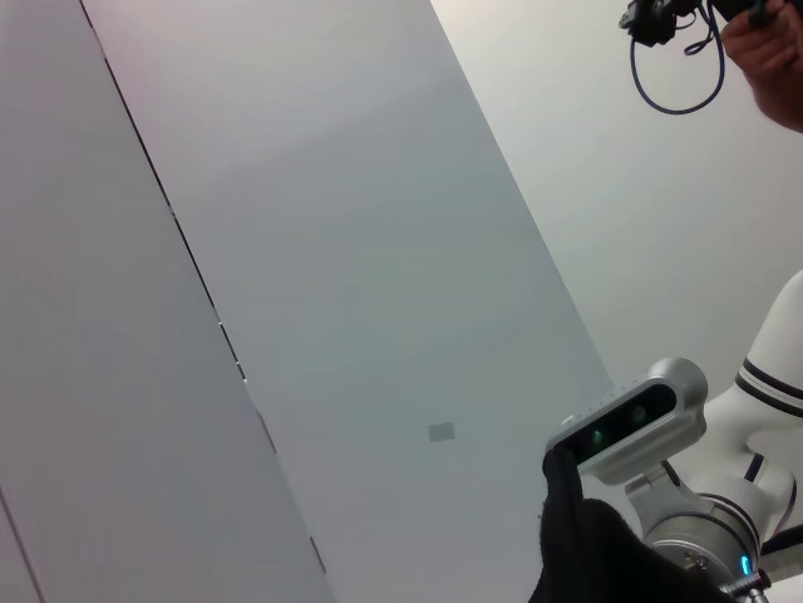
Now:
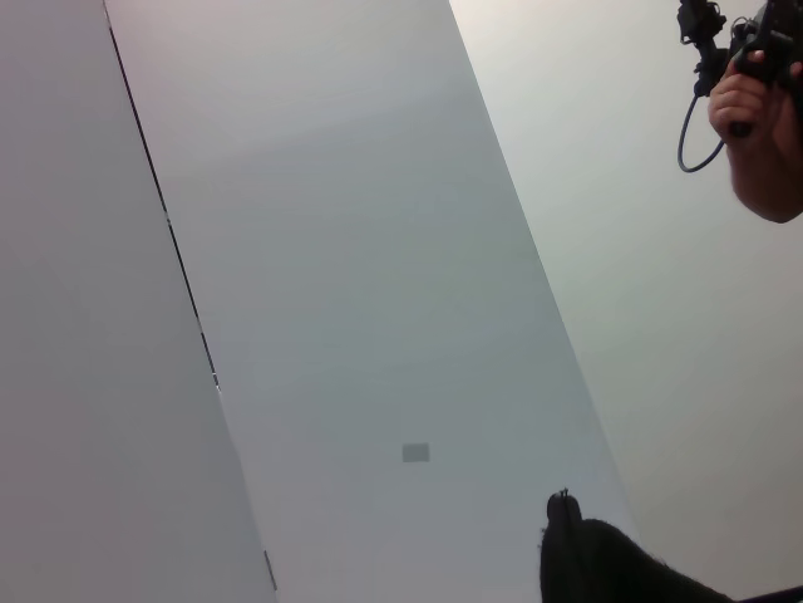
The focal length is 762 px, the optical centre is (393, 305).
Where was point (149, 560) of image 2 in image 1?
[205, 559]
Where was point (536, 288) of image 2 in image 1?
[539, 266]
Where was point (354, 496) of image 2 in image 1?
[387, 479]
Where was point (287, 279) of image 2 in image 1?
[303, 281]
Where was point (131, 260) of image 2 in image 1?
[154, 281]
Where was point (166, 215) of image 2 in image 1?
[182, 232]
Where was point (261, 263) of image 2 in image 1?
[276, 268]
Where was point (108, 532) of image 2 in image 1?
[165, 537]
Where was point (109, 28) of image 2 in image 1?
[107, 58]
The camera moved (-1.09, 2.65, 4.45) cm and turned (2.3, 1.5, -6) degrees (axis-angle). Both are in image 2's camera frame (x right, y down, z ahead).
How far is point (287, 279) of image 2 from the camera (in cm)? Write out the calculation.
In image 1: (303, 281)
Lens distortion: small
With the camera's turn undone = (303, 281) rotated by (-2.3, -1.5, 6) degrees = (284, 301)
Shift in y = 301 - 279 = 22 px
Pixels from centre = 301 - 305 = -4 px
Depth = (focal length * move down - pixels from centre * move ahead) / shift = (762 * 2.65 - (-4) * 4.45) / 22 = (2019.3 - (-17.8)) / 22 = 2037.1 / 22 = 92.6 cm
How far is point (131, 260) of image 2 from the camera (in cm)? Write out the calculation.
In image 1: (154, 281)
Lens distortion: small
With the camera's turn undone = (154, 281) rotated by (-2.3, -1.5, 6) degrees = (134, 285)
Shift in y = 285 - 260 = 25 px
Pixels from centre = 285 - 305 = -20 px
Depth = (focal length * move down - pixels from centre * move ahead) / shift = (762 * 2.65 - (-20) * 4.45) / 25 = (2019.3 - (-89)) / 25 = 2108.3 / 25 = 84.3 cm
